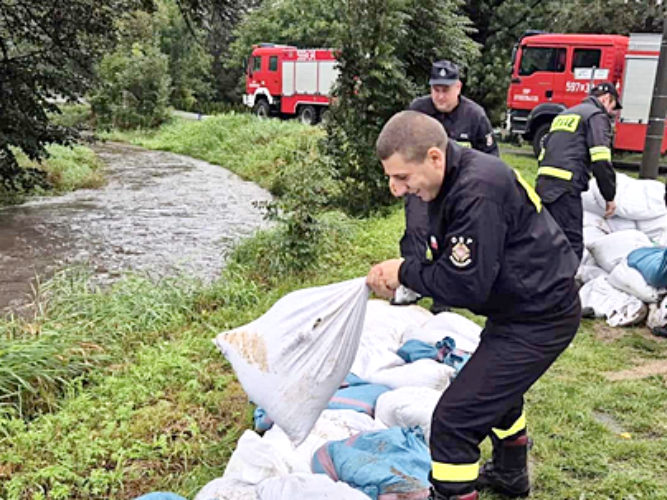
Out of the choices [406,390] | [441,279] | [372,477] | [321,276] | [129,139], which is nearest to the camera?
[441,279]

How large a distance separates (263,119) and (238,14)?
1162 centimetres

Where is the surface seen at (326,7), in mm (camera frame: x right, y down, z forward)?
(-70, -3698, 11918)

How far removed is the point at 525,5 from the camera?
2184 cm

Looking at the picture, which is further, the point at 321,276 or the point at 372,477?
the point at 321,276

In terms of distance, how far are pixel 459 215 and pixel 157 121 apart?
89.2 ft

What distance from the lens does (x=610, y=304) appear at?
536cm

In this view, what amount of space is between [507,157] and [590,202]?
10434 mm

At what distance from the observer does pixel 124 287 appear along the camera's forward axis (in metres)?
5.94

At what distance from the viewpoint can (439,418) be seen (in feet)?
8.01

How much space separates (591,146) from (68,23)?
8426 mm

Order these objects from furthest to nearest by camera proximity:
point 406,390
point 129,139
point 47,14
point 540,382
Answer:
1. point 129,139
2. point 47,14
3. point 540,382
4. point 406,390

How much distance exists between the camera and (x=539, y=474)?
122 inches

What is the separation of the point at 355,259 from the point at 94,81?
7466 millimetres

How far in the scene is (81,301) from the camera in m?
5.52

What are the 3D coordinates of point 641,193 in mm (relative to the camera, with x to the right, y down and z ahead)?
(2630, -488, 6177)

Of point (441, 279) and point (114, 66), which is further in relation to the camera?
point (114, 66)

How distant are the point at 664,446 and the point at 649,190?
3426 mm

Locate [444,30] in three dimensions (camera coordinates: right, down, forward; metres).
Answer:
(1.42, -2.75, 9.52)

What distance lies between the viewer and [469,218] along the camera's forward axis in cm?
225

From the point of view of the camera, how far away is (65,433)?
356 centimetres

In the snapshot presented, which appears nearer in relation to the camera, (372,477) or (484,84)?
(372,477)

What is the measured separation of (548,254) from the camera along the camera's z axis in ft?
7.81
